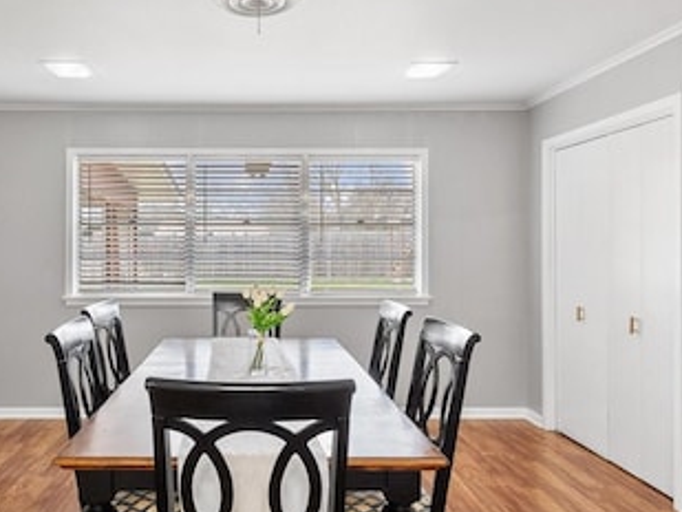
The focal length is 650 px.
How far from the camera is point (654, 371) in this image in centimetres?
408

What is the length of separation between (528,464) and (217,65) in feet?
10.5

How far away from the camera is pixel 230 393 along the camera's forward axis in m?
1.51

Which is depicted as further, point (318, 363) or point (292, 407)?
point (318, 363)

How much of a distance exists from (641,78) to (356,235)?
7.22 ft

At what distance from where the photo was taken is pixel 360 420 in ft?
7.27

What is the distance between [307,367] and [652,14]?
8.02 feet

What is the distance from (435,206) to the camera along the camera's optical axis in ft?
17.8

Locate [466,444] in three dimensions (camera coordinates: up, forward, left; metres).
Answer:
(-1.32, 4.75, -0.84)

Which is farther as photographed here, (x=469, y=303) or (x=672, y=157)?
(x=469, y=303)

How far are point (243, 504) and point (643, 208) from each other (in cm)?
328

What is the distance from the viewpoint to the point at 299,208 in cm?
530

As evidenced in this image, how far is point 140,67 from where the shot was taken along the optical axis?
4014mm

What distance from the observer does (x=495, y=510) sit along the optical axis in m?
3.57

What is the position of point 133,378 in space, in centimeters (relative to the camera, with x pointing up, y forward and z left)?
(-54, 274, 91)

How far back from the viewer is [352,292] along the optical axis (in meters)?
5.33

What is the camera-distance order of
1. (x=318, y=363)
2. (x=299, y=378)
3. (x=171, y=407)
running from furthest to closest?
(x=318, y=363) → (x=299, y=378) → (x=171, y=407)

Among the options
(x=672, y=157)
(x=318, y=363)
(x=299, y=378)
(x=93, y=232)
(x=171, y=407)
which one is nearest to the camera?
(x=171, y=407)

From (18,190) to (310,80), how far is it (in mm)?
2458

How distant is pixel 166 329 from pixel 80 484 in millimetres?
3360

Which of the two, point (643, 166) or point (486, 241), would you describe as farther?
point (486, 241)

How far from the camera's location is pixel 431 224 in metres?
5.42

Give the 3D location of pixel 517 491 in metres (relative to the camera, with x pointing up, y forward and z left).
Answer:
(-1.33, 3.87, -0.96)
